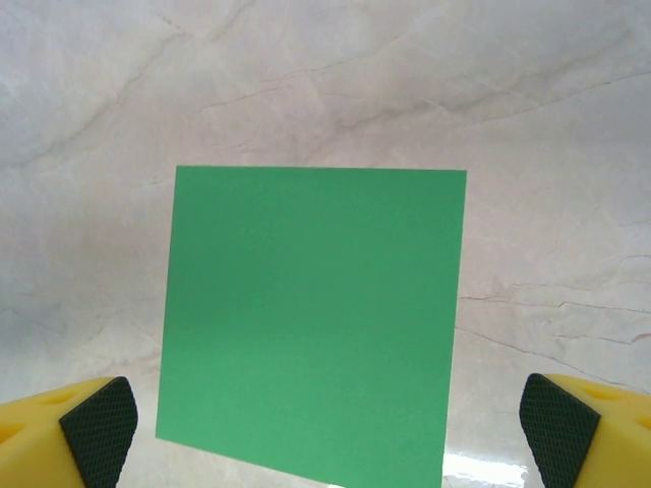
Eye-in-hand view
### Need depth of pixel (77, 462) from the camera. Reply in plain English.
Pixel (77, 462) is at a depth of 7.3 cm.

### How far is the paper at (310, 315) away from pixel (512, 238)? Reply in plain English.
From the paper at (310, 315) to pixel (512, 238) it is 12.2 cm.

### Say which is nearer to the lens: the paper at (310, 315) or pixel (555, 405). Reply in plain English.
From the camera's viewpoint, the closer of the paper at (310, 315) and pixel (555, 405) is pixel (555, 405).

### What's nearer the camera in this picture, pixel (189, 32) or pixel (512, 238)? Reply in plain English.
Of pixel (189, 32) and pixel (512, 238), the shallower in depth is pixel (512, 238).

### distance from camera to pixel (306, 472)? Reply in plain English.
The estimated depth of pixel (306, 472) from the camera is 24.2 cm.

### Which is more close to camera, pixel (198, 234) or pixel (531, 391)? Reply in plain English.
Measured from the camera, the closer of pixel (198, 234) and pixel (531, 391) is pixel (531, 391).

